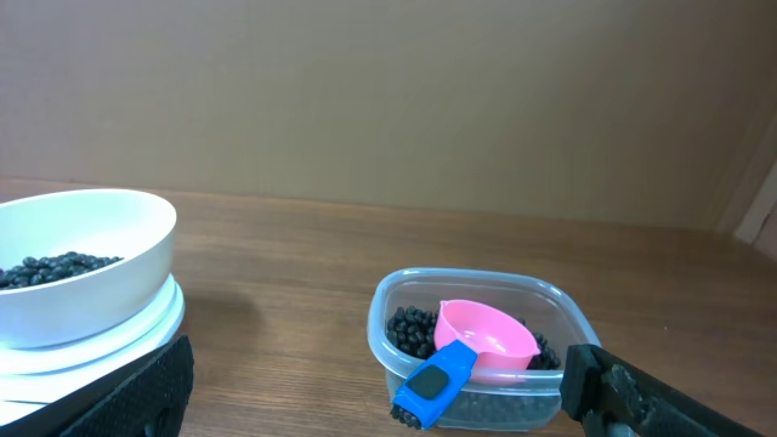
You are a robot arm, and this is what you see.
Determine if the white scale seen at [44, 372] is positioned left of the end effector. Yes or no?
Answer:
yes
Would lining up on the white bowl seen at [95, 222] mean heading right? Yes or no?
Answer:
no
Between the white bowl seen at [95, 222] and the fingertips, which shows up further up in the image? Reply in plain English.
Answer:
The white bowl seen at [95, 222] is further up in the image.
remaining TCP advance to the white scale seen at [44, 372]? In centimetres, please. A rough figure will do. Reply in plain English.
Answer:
Projected onto the approach axis, the distance from the fingertips to the white scale seen at [44, 372] comes to 13 cm.
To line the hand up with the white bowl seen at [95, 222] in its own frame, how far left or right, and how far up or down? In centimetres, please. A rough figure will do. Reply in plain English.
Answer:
Aligning the claw with the white bowl seen at [95, 222] in the end effector's frame takes 28 cm left and 9 cm down.
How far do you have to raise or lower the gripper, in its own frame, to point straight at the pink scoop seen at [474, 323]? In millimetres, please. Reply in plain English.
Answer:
The up/down move of the end effector in its own frame that lines it up with the pink scoop seen at [474, 323] is 136 mm down.
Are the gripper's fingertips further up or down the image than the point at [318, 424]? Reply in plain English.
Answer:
The gripper's fingertips are further up in the image.
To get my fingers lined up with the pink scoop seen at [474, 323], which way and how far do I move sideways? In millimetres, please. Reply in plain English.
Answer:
Compared with the fingertips, the pink scoop seen at [474, 323] sits off to the side by 70 mm right.
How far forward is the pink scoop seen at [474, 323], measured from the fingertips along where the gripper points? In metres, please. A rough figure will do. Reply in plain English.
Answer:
The forward offset of the pink scoop seen at [474, 323] from the gripper's fingertips along the tool axis is 0.18 m.
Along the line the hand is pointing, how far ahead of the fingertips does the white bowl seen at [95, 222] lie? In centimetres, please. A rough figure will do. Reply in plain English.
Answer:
The forward distance from the fingertips along the tool axis to the white bowl seen at [95, 222] is 26 cm.
